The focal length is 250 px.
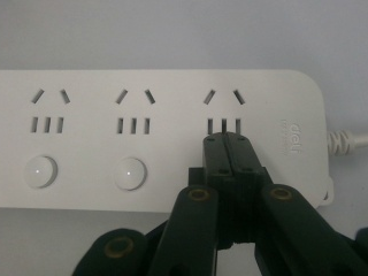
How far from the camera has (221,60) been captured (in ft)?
0.51

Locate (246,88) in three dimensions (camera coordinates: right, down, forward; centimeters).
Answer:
(3.0, -2.4, 11.6)

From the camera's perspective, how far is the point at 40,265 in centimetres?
14.1

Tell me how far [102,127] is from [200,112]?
4.7cm

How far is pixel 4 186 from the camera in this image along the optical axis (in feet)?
0.39

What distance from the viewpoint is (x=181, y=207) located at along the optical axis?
6.5 cm

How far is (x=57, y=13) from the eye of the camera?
172 mm

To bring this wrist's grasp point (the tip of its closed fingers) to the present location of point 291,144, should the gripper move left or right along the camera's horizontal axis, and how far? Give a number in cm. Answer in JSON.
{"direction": "right", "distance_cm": 3.3}

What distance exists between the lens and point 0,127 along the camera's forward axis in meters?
0.12

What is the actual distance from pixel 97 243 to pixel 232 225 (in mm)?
38

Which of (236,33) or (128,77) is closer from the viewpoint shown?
(128,77)

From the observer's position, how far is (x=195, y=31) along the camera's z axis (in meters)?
0.16

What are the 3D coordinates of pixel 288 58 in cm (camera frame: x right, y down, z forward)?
(6.4, -4.9, 15.0)

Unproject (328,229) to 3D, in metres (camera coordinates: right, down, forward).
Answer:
(0.033, 0.021, 0.054)

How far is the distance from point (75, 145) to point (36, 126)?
2.4 centimetres

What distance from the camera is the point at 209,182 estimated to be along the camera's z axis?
72 mm

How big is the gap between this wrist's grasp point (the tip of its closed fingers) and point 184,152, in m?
0.01

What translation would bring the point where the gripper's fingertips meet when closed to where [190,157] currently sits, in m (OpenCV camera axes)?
(-0.011, 0.002, 0.001)

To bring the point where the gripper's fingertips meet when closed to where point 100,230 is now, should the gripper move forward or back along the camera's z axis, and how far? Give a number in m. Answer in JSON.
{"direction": "forward", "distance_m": 0.030}

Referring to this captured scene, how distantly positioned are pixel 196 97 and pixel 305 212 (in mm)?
73

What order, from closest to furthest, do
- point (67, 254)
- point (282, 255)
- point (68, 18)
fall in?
point (282, 255), point (67, 254), point (68, 18)

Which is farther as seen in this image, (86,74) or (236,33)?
(236,33)

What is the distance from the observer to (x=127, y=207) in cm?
11.1

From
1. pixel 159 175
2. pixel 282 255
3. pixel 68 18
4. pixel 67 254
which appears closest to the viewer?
pixel 282 255

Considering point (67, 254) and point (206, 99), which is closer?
point (206, 99)

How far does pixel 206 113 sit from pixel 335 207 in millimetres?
88

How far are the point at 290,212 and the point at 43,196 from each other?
10.6cm
